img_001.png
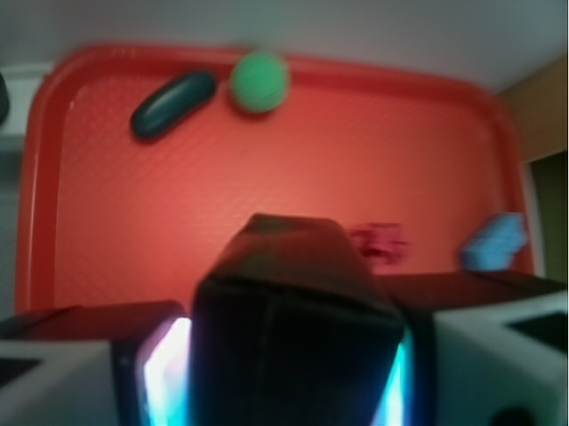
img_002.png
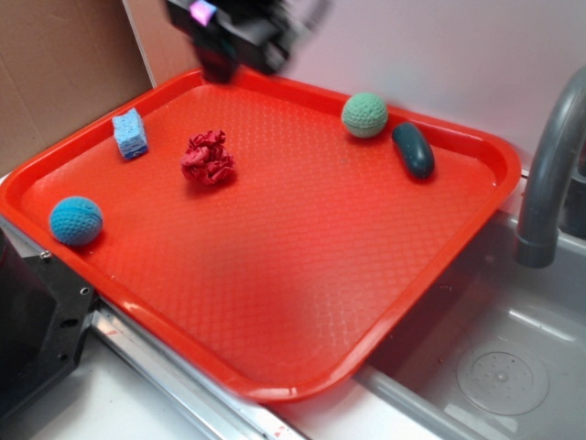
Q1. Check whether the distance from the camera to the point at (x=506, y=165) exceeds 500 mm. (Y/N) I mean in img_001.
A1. N

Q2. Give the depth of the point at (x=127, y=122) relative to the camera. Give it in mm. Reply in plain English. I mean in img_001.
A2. 202 mm, roughly.

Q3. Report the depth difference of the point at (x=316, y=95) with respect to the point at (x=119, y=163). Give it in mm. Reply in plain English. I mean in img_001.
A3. Approximately 38 mm.

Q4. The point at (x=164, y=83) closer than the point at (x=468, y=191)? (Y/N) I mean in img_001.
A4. Y

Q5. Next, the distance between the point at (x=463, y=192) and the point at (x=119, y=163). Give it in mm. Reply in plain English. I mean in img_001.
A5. Roughly 286 mm.

